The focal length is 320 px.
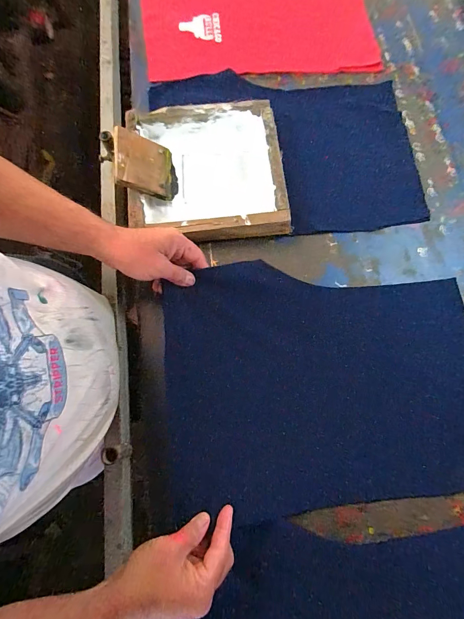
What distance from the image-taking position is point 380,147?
1.995 feet

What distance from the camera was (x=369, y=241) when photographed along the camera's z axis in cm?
55.3

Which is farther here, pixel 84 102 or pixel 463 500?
pixel 84 102

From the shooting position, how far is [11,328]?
0.30m

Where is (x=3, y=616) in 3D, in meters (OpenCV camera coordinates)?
(-0.232, 0.312, 0.324)

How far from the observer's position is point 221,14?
0.70m

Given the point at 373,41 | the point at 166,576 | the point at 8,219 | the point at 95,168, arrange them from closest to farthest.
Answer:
the point at 166,576, the point at 8,219, the point at 373,41, the point at 95,168

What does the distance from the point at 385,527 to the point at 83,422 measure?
42.6 centimetres

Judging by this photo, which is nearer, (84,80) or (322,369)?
(322,369)

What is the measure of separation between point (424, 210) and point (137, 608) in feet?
2.28

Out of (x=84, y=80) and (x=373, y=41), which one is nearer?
(x=373, y=41)

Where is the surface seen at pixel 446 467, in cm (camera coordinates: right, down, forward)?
(30.0, 22.0, 44.6)

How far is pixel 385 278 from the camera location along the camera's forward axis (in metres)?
0.53

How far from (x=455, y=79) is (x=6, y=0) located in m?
2.21

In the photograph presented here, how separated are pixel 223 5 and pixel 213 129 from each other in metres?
0.38

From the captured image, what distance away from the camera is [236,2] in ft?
2.33

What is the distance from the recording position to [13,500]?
278 millimetres

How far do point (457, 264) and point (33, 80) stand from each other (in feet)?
7.13

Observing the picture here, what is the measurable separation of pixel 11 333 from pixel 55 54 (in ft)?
7.50

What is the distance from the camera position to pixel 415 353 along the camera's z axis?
0.49m

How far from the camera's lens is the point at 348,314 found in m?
0.51

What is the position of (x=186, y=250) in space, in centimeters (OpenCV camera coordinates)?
(-6.5, -8.5, 46.1)

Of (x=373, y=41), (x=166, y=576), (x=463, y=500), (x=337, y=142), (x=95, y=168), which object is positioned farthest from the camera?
(x=95, y=168)
